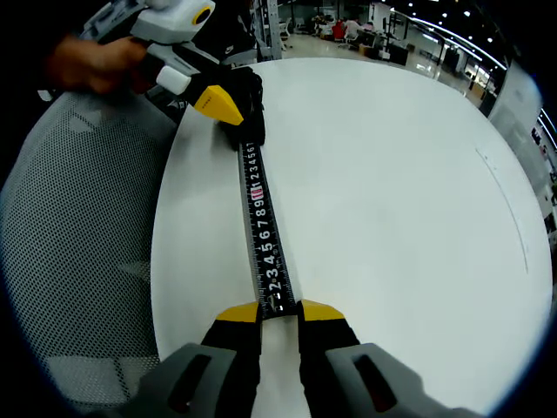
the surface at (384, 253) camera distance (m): 0.14
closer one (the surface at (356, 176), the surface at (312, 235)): surface at (312, 235)
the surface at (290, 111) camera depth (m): 0.24
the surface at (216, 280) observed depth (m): 0.14
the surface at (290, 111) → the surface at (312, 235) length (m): 0.19
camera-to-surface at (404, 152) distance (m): 0.19
